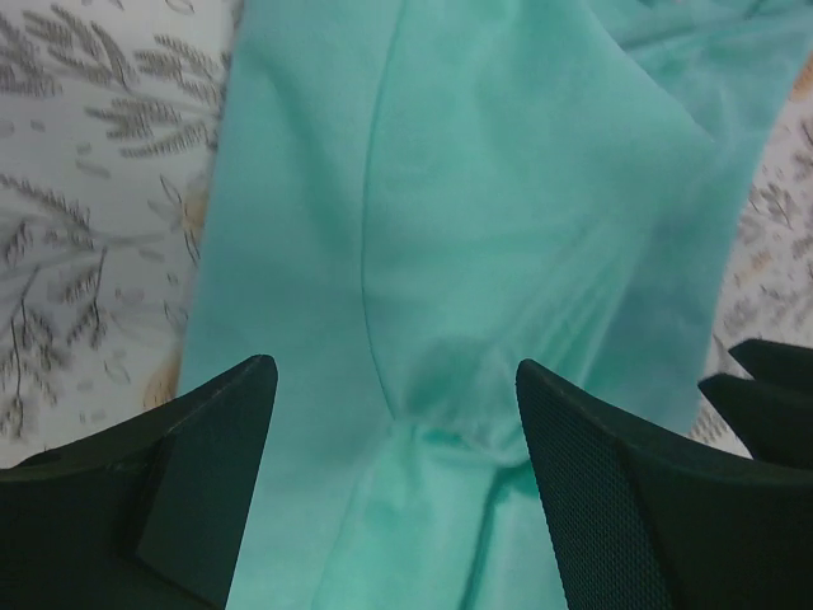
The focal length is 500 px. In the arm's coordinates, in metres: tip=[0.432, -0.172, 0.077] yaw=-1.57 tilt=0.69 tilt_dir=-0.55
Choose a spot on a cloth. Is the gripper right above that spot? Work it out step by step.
Cloth: pixel (464, 189)
Going straight down, the gripper lands at: (346, 323)
Offset right in the image ≈ 0.045 m
Offset up in the image ≈ 0.049 m
Image right, in the arm's axes = (cos(yaw), sin(yaw)) = (cos(-1.57), sin(-1.57)) = (0.001, -1.000)
Image up, in the arm's axes = (-sin(yaw), cos(yaw)) = (1.000, 0.001)
Move = offset right * image right + offset up * image up = 0.045 * (0.001, -1.000) + 0.049 * (1.000, 0.001) = (0.049, -0.045) m
Goal = tip + move = (0.432, -0.172) + (0.049, -0.045) = (0.481, -0.217) m
Length of the move = sqrt(0.049^2 + (-0.045)^2) = 0.067 m
Lined up (within 0.02 m)? 0.067 >= 0.02, so no
